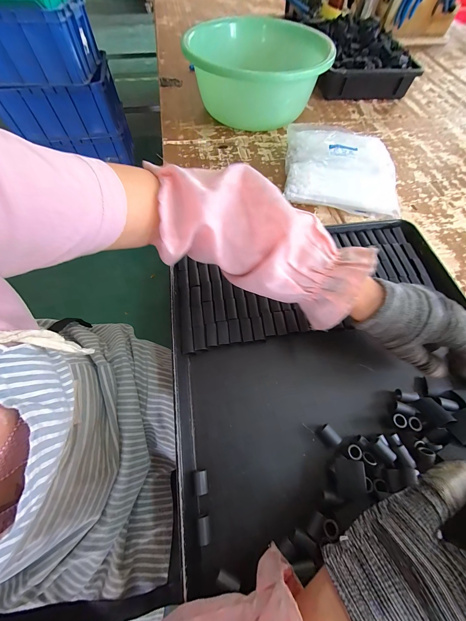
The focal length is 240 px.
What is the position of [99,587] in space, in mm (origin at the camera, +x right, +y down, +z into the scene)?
(-174, 361, 313)

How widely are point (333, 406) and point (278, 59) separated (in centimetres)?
77.1

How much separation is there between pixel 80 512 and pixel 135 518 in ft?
0.31

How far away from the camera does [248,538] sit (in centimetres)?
21.8

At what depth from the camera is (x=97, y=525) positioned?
0.31 m

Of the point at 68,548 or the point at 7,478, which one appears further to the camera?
the point at 68,548

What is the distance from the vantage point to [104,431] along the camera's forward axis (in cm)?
34.2

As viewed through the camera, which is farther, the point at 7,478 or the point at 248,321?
the point at 248,321

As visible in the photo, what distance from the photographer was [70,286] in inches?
47.09

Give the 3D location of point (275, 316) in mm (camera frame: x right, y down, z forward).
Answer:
(55, 8, 316)

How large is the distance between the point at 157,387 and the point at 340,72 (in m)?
0.83

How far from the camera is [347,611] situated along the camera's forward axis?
13.5 centimetres

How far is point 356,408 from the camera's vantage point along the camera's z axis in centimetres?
27.9

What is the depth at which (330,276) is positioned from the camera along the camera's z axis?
0.23 meters

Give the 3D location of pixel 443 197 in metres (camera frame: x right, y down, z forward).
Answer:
(0.407, -0.220, 0.466)

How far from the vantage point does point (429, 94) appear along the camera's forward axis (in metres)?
0.69

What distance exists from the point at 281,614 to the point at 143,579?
0.29 m

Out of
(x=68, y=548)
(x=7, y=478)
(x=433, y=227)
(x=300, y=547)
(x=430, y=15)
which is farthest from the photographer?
(x=430, y=15)

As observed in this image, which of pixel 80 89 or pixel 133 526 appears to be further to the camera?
pixel 80 89

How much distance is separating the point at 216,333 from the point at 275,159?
1.417 ft

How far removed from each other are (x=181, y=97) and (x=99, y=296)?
954 mm

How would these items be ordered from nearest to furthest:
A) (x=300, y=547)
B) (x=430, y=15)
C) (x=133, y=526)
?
(x=300, y=547), (x=133, y=526), (x=430, y=15)

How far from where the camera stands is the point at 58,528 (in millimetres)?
270
